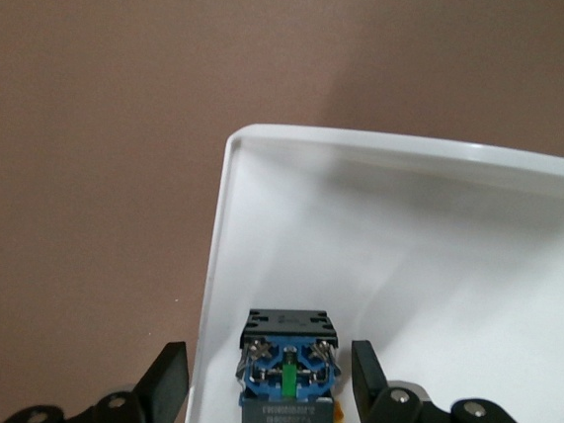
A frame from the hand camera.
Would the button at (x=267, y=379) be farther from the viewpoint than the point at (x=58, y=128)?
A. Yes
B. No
B
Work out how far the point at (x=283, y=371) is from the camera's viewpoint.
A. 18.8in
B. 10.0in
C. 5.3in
C
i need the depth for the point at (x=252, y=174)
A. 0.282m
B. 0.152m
B
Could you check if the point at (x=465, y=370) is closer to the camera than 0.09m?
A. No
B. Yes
A
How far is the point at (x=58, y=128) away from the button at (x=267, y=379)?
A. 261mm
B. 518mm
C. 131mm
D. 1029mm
A
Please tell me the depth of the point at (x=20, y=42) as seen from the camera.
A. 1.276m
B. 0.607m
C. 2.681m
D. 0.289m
D
